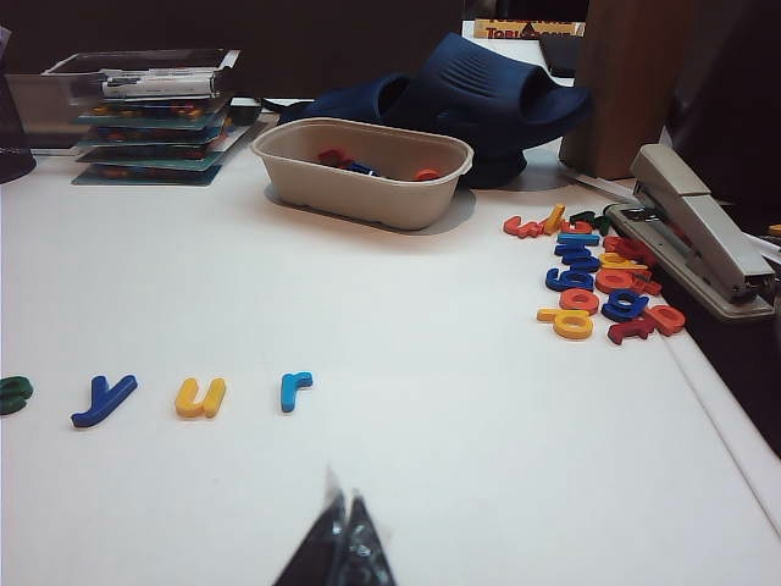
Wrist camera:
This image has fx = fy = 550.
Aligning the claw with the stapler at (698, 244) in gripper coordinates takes 20.8 centimeters to the right and 9.0 centimeters down.
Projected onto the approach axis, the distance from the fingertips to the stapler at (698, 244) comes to 28.2 centimeters.
